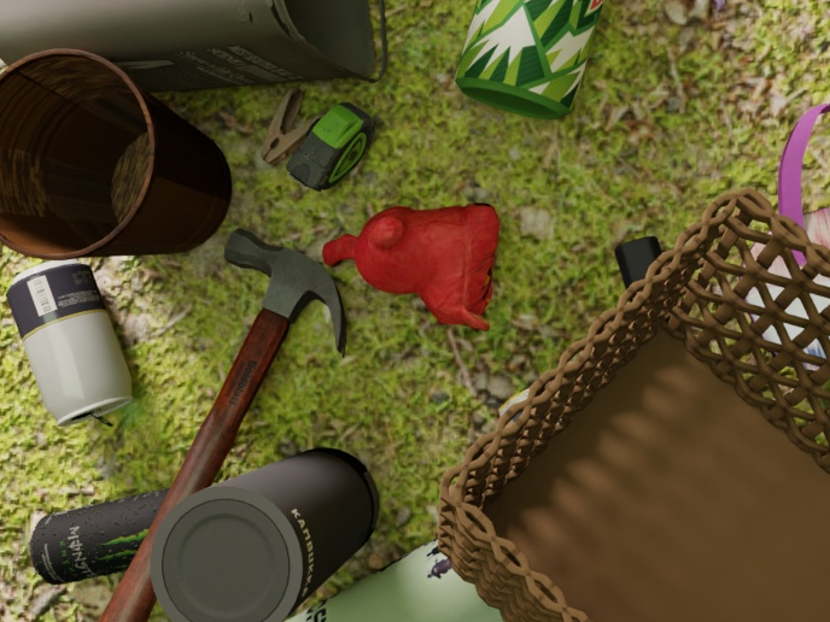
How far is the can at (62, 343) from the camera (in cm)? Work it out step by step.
Edge pixels: (45, 263), (98, 419)
True size ≈ 12.3 cm
Size in pixels = √((98 - 45)² + (419 - 263)²) = 165 px
Focal length ≈ 1110 px
Distance = focal length · true size / size in pixels = 1110 · 12.3 / 165 = 82.7 cm
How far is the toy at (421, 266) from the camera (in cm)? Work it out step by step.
Edge pixels: (321, 257), (495, 257)
True size ≈ 12.0 cm
Size in pixels = 495 - 321 = 174 px
Distance = focal length · true size / size in pixels = 1110 · 12.0 / 174 = 76.6 cm
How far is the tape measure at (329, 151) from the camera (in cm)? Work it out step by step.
Edge pixels: (362, 110), (302, 185)
True size ≈ 6.8 cm
Size in pixels = √((362 - 302)² + (185 - 110)²) = 96 px
Distance = focal length · true size / size in pixels = 1110 · 6.8 / 96 = 78.6 cm
